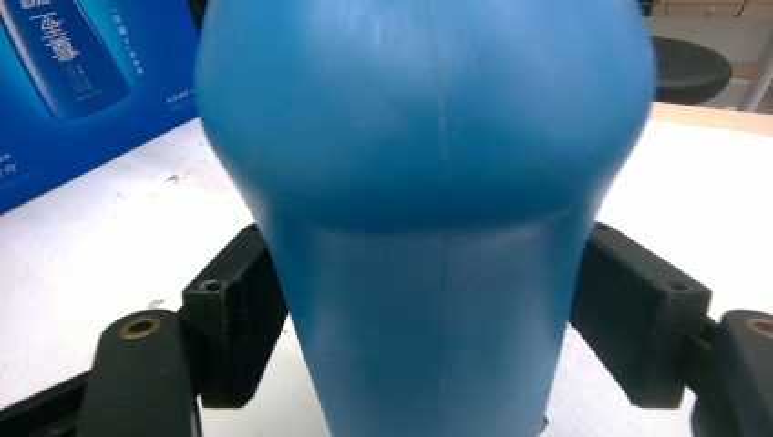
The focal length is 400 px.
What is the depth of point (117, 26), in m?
0.340
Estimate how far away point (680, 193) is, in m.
0.267
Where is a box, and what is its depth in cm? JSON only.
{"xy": [97, 55], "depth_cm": 33.2}
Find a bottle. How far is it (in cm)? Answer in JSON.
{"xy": [66, 57], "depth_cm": 31.4}
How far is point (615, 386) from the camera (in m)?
0.169
